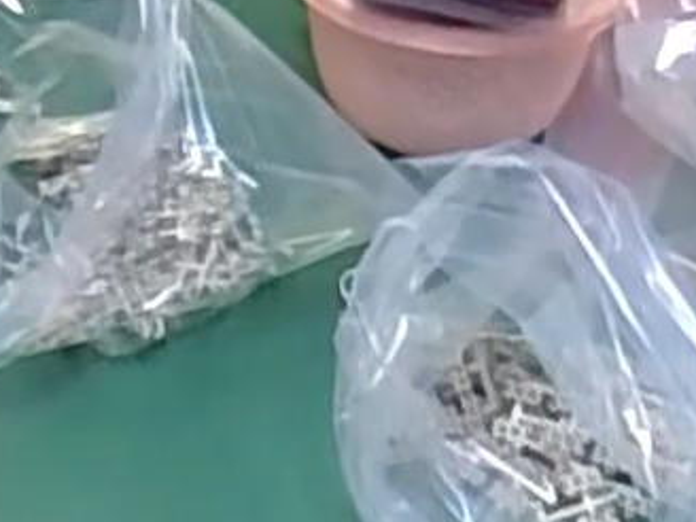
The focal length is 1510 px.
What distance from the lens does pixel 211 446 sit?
21.25 inches

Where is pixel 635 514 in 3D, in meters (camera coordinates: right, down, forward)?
(0.097, 0.085, 0.525)

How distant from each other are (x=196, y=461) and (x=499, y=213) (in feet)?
0.474

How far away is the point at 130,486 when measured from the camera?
0.527 meters

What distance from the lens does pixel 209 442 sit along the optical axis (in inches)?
21.33

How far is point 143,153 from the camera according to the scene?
0.508m

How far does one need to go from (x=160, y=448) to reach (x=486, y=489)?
116 millimetres

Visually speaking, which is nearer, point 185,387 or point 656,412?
point 656,412

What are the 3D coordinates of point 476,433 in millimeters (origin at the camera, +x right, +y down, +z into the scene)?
(45, 61, 542)

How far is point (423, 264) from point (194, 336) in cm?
13.9

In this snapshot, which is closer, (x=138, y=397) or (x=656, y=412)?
(x=656, y=412)

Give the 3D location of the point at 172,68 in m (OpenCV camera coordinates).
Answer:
(-0.059, -0.065, 0.508)

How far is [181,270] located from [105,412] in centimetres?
6.7

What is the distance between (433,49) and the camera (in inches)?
23.41

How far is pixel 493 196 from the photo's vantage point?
473mm

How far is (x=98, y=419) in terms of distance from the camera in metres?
0.553

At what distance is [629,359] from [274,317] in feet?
0.581

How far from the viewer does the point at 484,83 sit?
2.003 ft

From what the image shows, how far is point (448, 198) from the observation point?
467 millimetres

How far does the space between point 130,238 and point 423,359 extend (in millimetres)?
161
